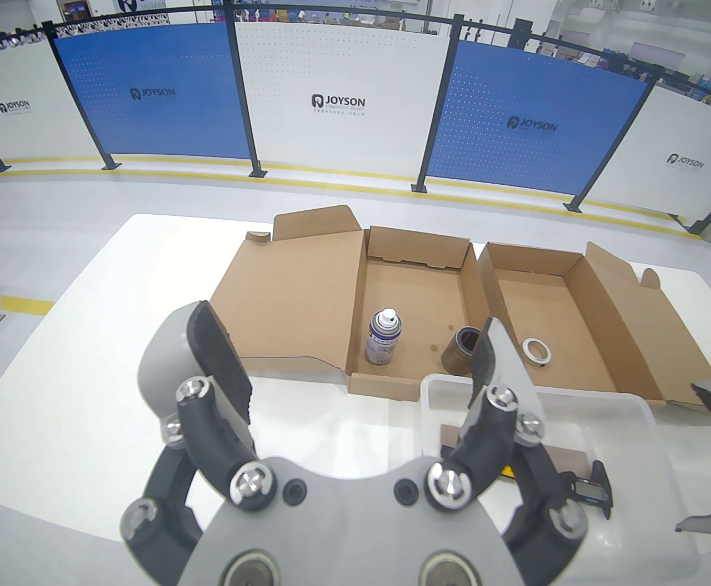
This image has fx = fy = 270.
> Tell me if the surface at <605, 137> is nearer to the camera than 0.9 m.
No.
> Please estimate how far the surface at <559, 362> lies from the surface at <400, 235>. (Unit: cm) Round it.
~37 cm.
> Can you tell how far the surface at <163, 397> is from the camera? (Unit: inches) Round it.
~3 in.
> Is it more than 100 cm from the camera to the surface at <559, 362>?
No.
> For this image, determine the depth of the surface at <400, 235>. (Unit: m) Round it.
~0.54 m.
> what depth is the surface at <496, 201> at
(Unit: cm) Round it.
~231 cm.
